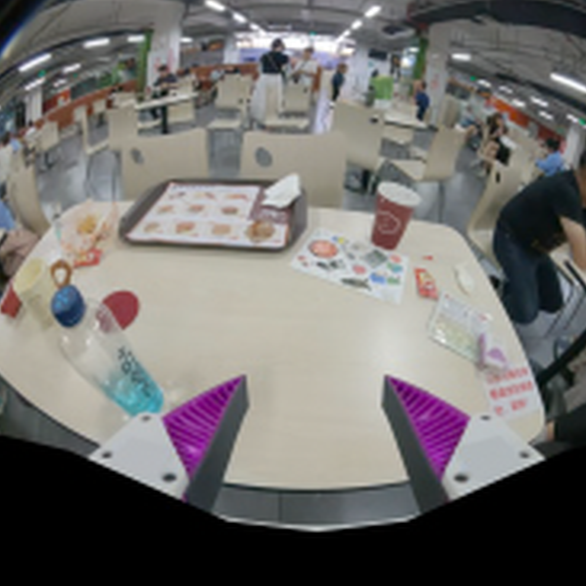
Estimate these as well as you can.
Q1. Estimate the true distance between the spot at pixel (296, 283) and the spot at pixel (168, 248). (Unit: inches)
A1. 10.7 inches

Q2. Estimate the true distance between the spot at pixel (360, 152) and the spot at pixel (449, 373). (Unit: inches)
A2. 63.6 inches

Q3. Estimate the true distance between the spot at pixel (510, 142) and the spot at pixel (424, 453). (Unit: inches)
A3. 174.3 inches

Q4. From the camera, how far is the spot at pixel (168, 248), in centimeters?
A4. 51.9 centimeters

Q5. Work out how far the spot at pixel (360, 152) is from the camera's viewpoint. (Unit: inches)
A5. 62.9 inches

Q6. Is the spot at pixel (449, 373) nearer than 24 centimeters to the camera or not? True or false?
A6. false

